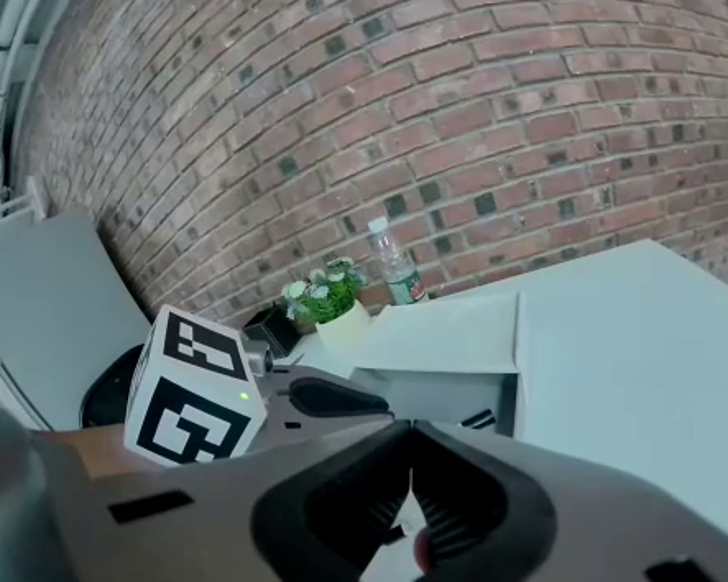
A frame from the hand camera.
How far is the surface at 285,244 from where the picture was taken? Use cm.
61.4 centimetres.
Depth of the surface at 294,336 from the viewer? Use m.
0.709 metres.
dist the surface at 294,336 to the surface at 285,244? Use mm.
260 millimetres.
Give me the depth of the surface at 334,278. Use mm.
537 millimetres.
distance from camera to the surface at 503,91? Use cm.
34.9 centimetres.
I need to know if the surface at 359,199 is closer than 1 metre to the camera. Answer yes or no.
Yes.
